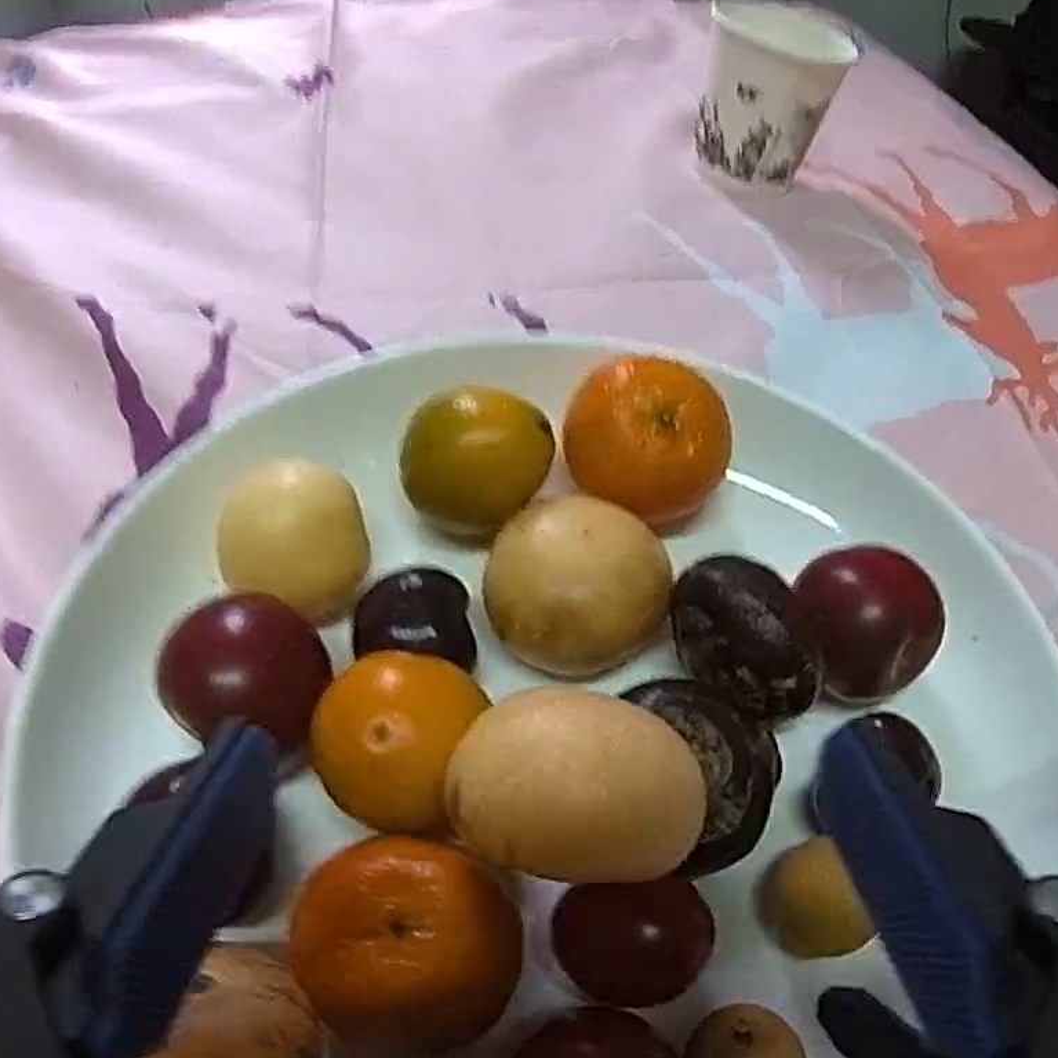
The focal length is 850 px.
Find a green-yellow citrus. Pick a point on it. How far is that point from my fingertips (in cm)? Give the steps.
Where the fingertips would meet: pixel (540, 721), depth: about 13.1 cm
Green-yellow citrus: pixel (476, 461), depth: about 21.0 cm
Ahead = object depth - fingertip depth = 21.0 - 13.1 = 7.9 cm
Right of the fingertips: about -1.6 cm
Down from the fingertips: about -4.4 cm
Straight-line distance = sqrt(ahead^2 + right^2 + down^2) = sqrt(7.9^2 + (-1.6)^2 + (-4.4)^2) = 9.2 cm
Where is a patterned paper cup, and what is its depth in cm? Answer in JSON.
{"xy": [773, 95], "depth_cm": 34.2}
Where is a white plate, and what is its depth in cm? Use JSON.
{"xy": [1000, 675], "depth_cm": 20.3}
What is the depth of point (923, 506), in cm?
22.6
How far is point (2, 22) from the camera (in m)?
0.772
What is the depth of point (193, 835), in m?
0.084
